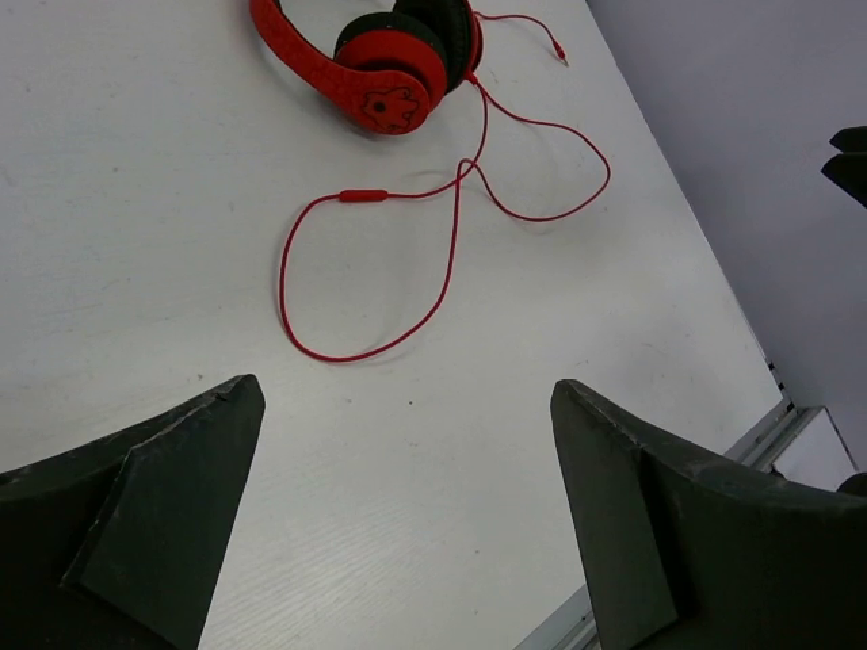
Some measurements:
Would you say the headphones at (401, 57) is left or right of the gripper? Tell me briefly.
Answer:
Left, I think.
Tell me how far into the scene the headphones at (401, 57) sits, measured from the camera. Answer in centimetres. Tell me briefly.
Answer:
Somewhere near 37.6 centimetres.
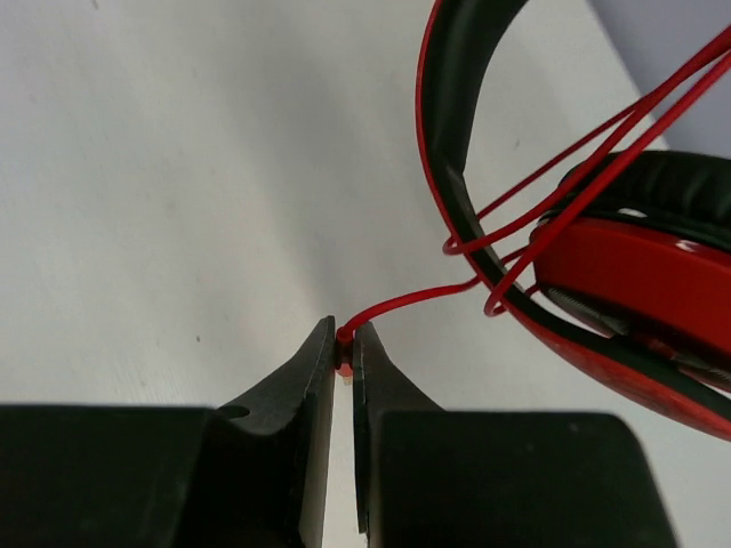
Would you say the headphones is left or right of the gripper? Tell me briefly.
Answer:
Right, I think.
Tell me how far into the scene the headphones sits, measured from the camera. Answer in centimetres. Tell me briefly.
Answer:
Somewhere near 11.3 centimetres.
